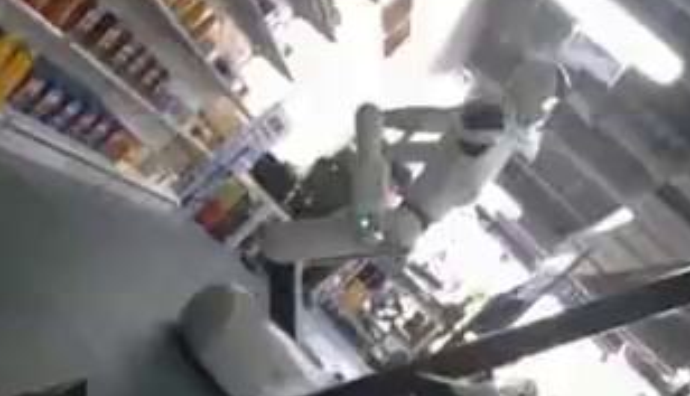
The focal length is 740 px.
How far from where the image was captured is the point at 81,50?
2467 mm

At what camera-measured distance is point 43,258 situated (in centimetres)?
196.0

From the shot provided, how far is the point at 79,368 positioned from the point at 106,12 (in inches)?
56.41

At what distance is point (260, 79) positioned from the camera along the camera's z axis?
14.504 feet

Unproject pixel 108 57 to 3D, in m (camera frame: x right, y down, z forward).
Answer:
(-0.897, -0.535, 2.722)

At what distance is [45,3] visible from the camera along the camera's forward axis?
6.959 feet

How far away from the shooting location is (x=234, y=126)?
435.1cm

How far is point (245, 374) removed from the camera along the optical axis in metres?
2.308

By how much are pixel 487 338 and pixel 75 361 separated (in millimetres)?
1286

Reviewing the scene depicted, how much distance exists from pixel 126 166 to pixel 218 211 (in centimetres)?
182.3

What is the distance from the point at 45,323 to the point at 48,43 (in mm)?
1192

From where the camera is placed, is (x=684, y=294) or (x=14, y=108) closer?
(x=684, y=294)

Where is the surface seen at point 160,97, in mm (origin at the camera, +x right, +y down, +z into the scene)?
(-873, -473, 3414)

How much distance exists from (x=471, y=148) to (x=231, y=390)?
105.9cm

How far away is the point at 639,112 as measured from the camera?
656.9 cm

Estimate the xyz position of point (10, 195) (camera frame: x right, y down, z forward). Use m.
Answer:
(-1.019, -0.008, 2.131)

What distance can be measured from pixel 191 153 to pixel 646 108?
13.011 ft

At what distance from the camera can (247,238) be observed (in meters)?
5.492

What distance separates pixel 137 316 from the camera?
231.6cm
